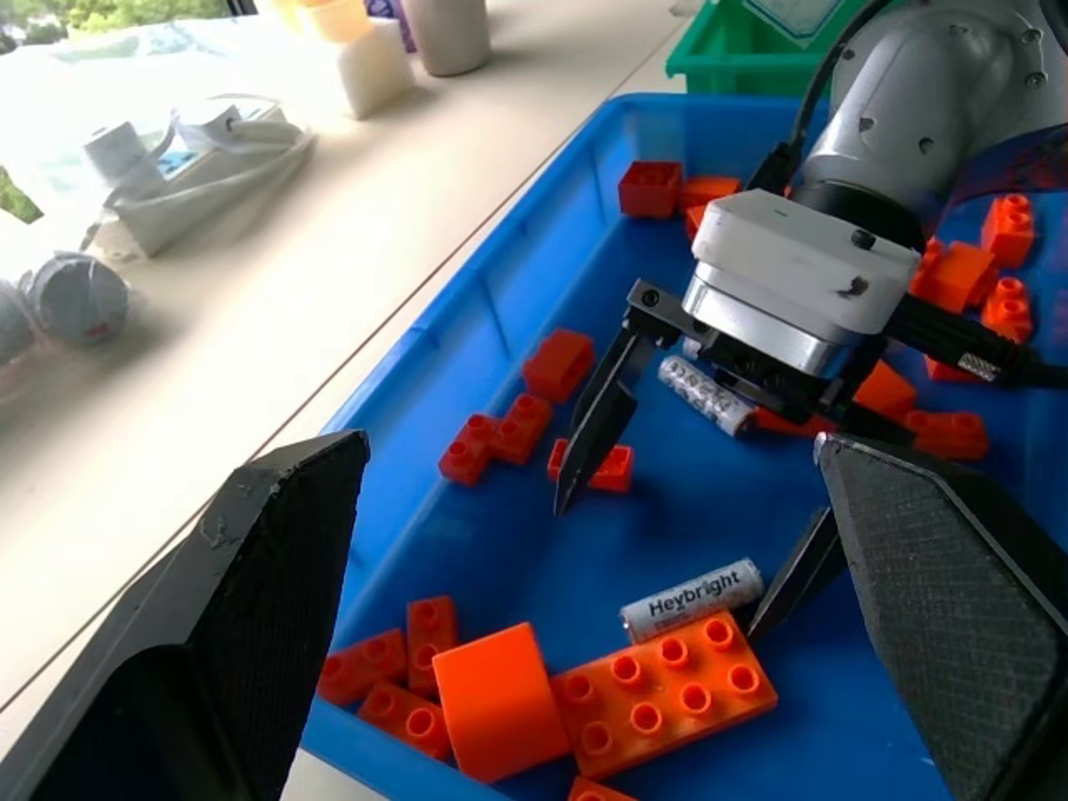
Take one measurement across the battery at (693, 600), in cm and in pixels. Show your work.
Real span ≈ 4.5 cm
Opposite edges: (625, 625), (760, 576)
Span in the image = √((760 − 625)² + (625 − 576)²) = 144 px
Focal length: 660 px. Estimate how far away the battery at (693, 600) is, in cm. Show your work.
Distance from the camera = focal length × real span / span in the image = 660 × 4.5 / 144 = 20.6 cm
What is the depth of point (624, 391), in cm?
22.3
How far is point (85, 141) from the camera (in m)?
0.41
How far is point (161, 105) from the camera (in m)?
0.47
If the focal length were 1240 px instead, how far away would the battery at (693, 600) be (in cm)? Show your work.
Distance from the camera = focal length × real span / span in the image = 1240 × 4.5 / 144 = 38.8 cm
